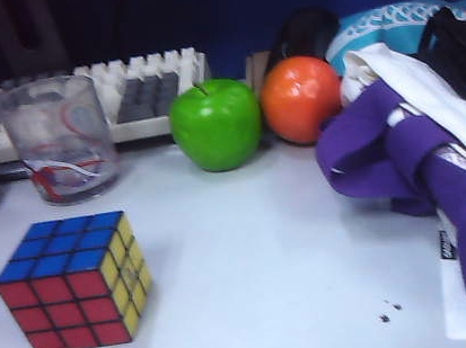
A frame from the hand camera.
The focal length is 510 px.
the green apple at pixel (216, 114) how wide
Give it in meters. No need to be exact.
My estimate is 0.08m.
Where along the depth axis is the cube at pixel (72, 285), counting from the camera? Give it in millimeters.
Roughly 273mm from the viewpoint.
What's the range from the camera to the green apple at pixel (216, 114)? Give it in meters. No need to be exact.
That's 0.42m.
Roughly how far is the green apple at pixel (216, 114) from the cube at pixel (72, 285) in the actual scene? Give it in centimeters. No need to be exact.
roughly 20cm
